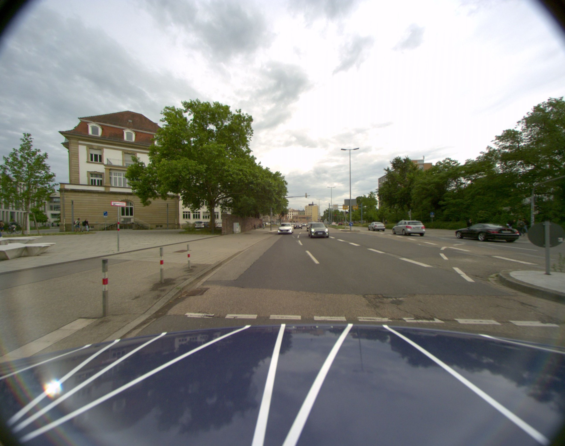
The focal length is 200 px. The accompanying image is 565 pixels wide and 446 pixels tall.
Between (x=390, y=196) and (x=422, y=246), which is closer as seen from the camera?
(x=422, y=246)

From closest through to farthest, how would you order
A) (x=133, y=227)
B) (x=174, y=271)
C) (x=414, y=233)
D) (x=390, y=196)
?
(x=174, y=271), (x=414, y=233), (x=133, y=227), (x=390, y=196)

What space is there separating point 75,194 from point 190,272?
3561cm

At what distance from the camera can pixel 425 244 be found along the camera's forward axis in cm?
1313

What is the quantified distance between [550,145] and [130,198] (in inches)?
2122

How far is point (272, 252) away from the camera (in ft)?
35.7

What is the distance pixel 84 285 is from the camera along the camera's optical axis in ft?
16.4

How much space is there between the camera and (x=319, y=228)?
18.9 m

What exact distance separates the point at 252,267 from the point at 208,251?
4.26 metres

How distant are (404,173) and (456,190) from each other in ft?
76.1

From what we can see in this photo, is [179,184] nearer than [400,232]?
Yes

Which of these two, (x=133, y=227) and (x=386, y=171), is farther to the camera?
(x=386, y=171)

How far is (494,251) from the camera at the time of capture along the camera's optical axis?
9989 mm

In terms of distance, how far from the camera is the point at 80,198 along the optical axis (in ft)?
94.9

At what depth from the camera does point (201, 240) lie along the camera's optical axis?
1661cm

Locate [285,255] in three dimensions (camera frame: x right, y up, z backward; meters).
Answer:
(0.07, -1.51, -9.76)

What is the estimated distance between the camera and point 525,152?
76.8ft

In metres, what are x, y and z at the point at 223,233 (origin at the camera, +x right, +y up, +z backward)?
(-6.57, -0.96, -21.64)

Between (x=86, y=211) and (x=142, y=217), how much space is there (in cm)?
690

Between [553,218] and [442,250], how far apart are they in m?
26.3

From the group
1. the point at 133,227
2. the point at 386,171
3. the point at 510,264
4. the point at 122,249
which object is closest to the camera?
the point at 510,264

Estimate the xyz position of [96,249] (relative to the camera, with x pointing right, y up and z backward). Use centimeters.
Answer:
(-987, -129, -1046)

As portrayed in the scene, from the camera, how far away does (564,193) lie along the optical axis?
944 inches
